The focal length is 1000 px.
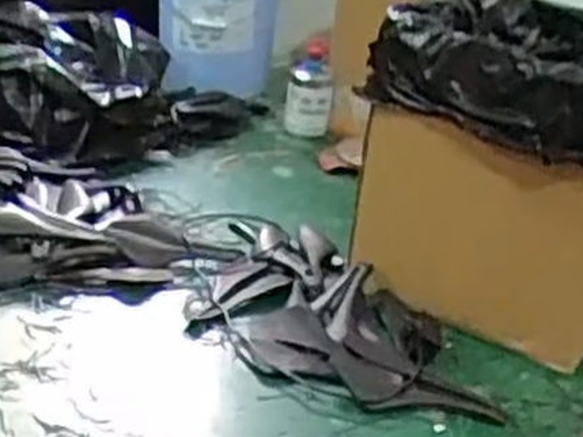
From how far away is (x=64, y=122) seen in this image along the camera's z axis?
1888 mm

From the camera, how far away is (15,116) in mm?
1896

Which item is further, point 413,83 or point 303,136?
point 303,136

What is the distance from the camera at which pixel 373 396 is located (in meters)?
1.331

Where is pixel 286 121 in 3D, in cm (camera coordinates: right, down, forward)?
(-1.4, -20.4, 213.5)

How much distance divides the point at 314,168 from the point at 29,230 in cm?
68.6

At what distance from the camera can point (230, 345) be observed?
4.638ft

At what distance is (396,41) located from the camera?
142.2 centimetres

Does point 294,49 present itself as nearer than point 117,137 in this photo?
No

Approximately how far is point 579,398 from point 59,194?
85.5 cm

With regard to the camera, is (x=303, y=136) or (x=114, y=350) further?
(x=303, y=136)

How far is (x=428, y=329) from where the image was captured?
1.477 m

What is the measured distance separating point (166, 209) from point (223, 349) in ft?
1.504

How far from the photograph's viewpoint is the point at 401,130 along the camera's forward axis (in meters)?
1.435

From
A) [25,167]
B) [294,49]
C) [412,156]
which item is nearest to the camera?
[412,156]

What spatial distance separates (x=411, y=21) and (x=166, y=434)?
2.149 ft

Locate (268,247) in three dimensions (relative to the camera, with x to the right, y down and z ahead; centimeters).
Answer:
(-4.0, 5.0, 170.8)

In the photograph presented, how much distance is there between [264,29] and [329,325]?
108.4cm

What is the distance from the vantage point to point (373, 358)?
1406mm

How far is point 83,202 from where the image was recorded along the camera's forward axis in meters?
1.632

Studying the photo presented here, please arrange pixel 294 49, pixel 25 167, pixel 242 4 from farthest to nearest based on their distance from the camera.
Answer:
pixel 294 49 > pixel 242 4 > pixel 25 167

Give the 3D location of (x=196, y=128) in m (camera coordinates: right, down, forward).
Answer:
(-0.204, -0.194, 2.148)

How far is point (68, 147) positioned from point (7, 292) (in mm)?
510
